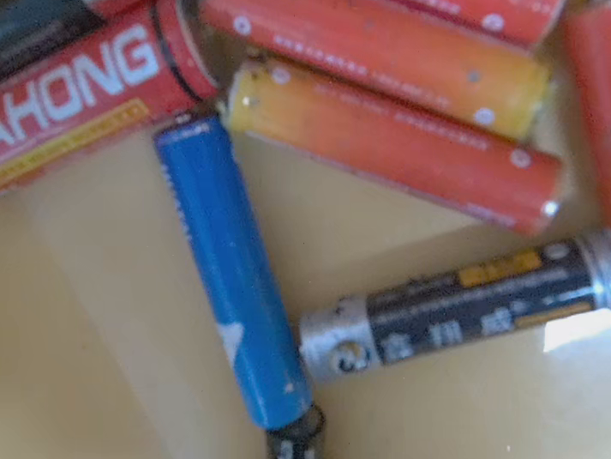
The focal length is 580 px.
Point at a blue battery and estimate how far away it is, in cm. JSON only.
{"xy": [194, 147], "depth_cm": 7.4}
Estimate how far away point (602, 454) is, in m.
0.083
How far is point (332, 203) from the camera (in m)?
0.080
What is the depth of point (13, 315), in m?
0.092
